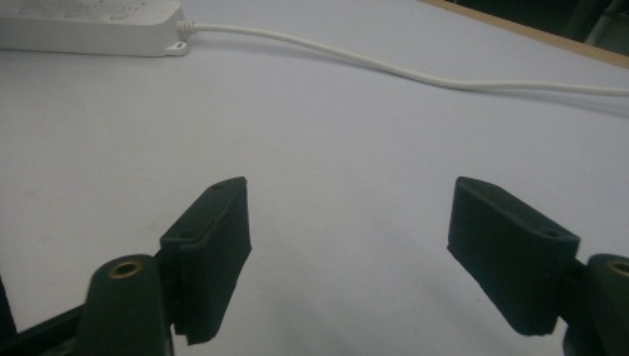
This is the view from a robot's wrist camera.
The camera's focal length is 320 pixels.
[request] Which lies at a shorter distance from the camera: the spot at pixel [86, 214] or the spot at pixel [156, 21]?
[reply] the spot at pixel [86, 214]
[request] How far does the camera sit from the spot at pixel [97, 76]? Roughly is fine. Don't use digits.
[reply] twenty-eight centimetres
[request] How distant is the spot at pixel [104, 226] from the spot at pixel [448, 156]? Roughly is fine. Don't use digits.
[reply] twenty-one centimetres
[request] Along the viewing direction, how far away is the spot at pixel [448, 156]? Roughly is fine. Don't use digits.
[reply] twenty-two centimetres
[request] How far back from the spot at pixel [155, 273] is the spot at pixel [104, 226] along the optical axis? Roughly is fine. Don't use digits.
[reply] eleven centimetres
[request] Can you tell if the spot at pixel [562, 258] is more than 3 centimetres away from the camera?
[reply] yes
